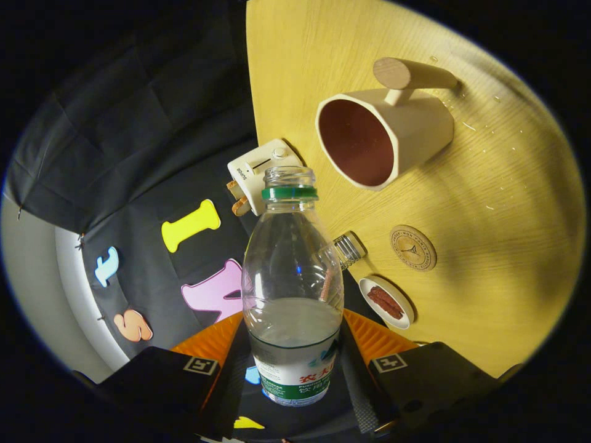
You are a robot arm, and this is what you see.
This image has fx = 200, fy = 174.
In this picture, how far from the camera is the coaster at (413,247)? Report lengths in cm. 27.9
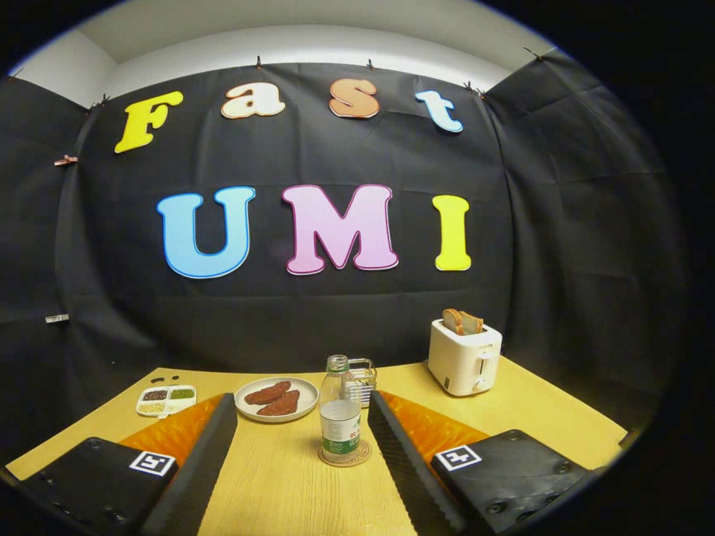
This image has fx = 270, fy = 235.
In this picture, how far from the camera is the round brown coaster at (360,454)? Report lengths in cm. 33.8
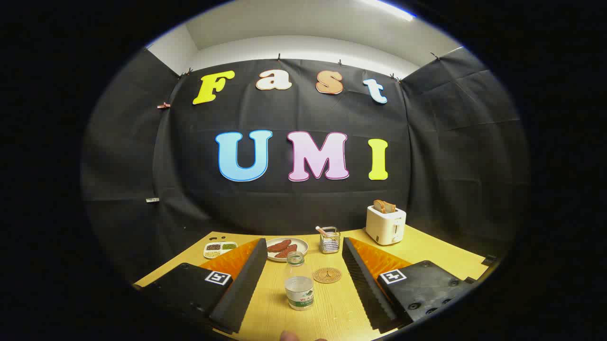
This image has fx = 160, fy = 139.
In this picture, how far from the camera is the round cork coaster at (327,274)? Report lengths in cm. 38.3
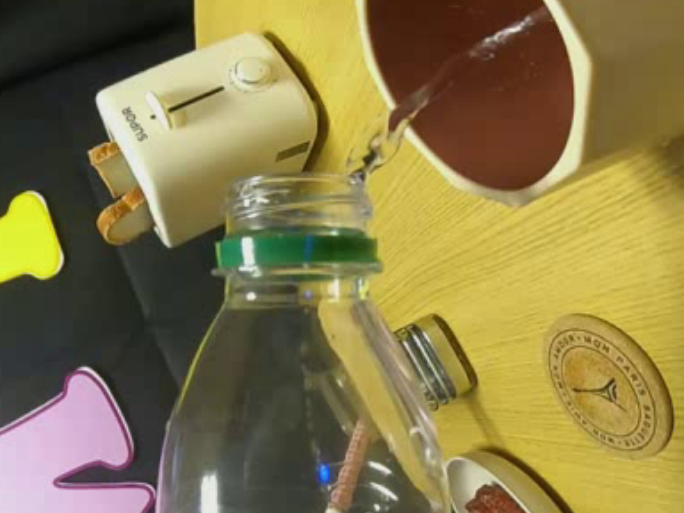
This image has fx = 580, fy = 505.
In this picture, how far from the camera is the point at (617,154)? Report lengths in cm. 12.5
